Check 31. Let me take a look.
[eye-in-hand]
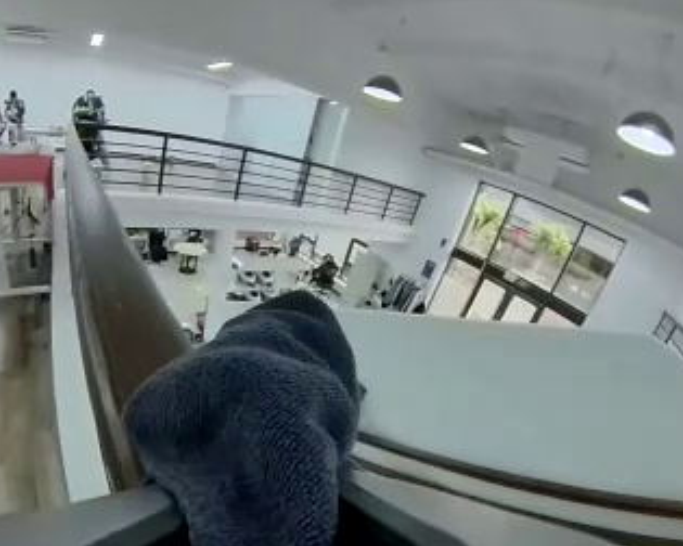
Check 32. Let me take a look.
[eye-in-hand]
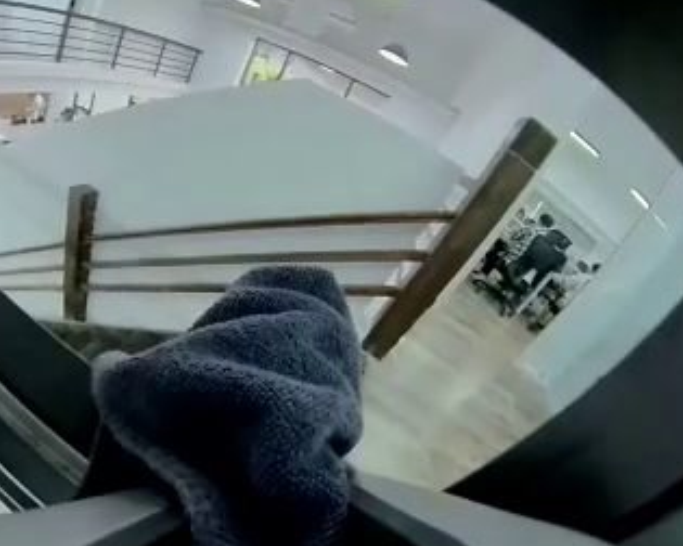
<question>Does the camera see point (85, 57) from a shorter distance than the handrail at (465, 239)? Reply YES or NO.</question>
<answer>NO.</answer>
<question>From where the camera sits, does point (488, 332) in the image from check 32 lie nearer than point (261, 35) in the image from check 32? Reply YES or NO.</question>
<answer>YES.</answer>
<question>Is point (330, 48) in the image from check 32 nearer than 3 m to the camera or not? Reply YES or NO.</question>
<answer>NO.</answer>
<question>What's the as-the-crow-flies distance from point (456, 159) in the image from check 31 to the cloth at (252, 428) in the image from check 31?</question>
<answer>About 7.67 m, straight-line.</answer>
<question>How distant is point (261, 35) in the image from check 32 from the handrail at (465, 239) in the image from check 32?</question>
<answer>It comes to 7.43 m.</answer>
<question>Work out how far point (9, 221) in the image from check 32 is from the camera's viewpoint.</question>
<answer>About 2.03 m from the camera.</answer>
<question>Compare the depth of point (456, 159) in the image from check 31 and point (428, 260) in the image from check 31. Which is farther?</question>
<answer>Point (428, 260) in the image from check 31 is the more distant one.</answer>
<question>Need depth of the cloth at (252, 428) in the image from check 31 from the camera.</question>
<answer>It's roughly 0.08 m from the lens.</answer>
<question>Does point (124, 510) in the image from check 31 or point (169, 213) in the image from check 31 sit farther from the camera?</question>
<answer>point (169, 213) in the image from check 31</answer>
